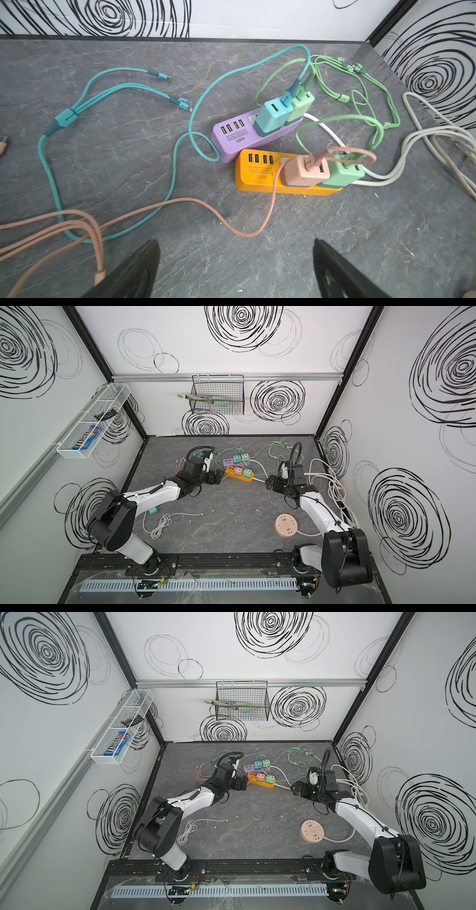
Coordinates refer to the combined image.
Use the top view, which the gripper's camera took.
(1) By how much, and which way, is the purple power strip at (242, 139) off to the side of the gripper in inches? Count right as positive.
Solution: 0.4
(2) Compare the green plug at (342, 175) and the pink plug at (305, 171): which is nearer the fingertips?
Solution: pink plug
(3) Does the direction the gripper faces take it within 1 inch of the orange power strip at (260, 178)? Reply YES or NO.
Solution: NO.
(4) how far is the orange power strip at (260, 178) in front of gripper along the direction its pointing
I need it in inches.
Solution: 4.8
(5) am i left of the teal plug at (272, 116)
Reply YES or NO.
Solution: YES.
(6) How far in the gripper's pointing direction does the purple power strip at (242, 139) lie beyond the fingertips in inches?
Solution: 6.4
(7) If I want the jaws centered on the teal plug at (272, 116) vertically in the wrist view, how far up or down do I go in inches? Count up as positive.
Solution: 1.2
